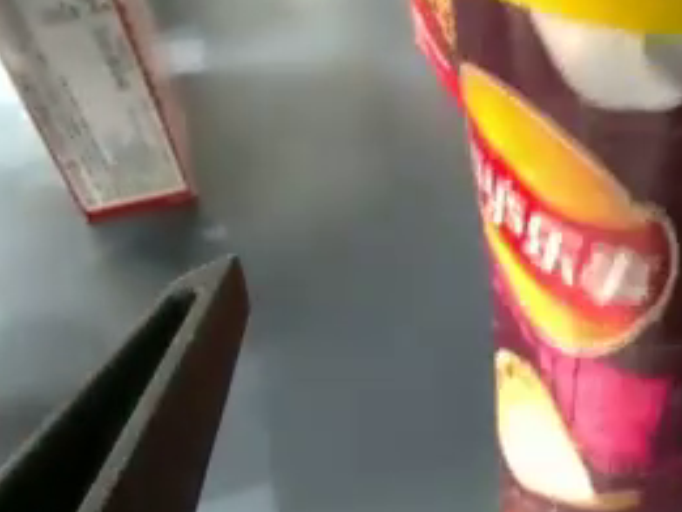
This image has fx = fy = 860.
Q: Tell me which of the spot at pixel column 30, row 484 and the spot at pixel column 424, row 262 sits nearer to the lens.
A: The spot at pixel column 30, row 484 is closer.
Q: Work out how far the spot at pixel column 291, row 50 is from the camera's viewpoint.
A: Close to 49.1 centimetres.
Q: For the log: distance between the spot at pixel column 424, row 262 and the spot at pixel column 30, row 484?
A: roughly 29.1 centimetres
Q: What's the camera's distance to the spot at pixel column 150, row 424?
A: It's about 9.4 centimetres away.
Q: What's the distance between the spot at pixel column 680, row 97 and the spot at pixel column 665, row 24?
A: Looks like 1.1 centimetres.
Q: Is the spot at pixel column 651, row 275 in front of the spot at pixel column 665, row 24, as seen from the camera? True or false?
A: False
